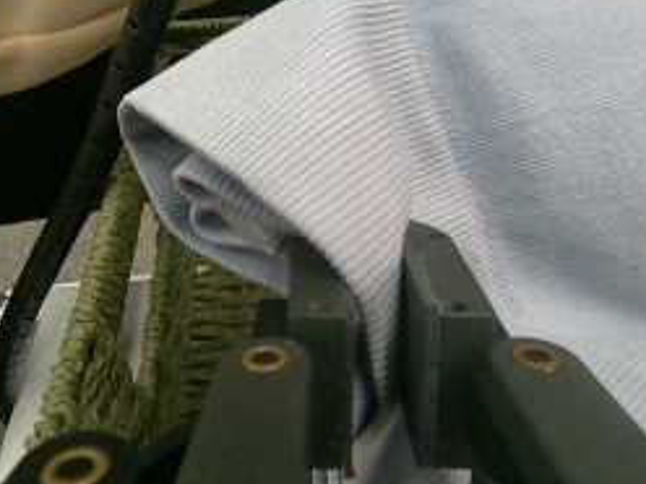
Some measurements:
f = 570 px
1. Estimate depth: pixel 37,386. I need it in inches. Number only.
10.5
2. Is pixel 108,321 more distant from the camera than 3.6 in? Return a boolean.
true
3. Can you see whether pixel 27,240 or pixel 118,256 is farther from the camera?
pixel 27,240
